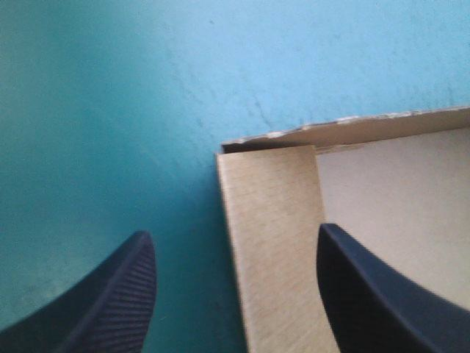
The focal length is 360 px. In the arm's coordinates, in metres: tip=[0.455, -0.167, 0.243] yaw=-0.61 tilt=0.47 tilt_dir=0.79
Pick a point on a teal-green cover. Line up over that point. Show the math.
Teal-green cover: pixel (110, 110)
Going straight down, the gripper lands at: (217, 220)
Error right in the picture: about -0.082 m
Error up in the picture: about 0.087 m
Picture right, in the arm's axes = (cos(yaw), sin(yaw)) = (cos(-0.61), sin(-0.61)) = (0.820, -0.573)
Picture up, in the arm's axes = (-sin(yaw), cos(yaw)) = (0.573, 0.820)
Move = error right * picture right + error up * picture up = -0.082 * (0.820, -0.573) + 0.087 * (0.573, 0.820) = (-0.017, 0.118) m
Goal = tip + move = (0.455, -0.167) + (-0.017, 0.118) = (0.438, -0.049) m
Length of the move = sqrt((-0.017)^2 + 0.118^2) = 0.119 m
Lined up before the move (within 0.02 m)? 0.119 >= 0.02, so no
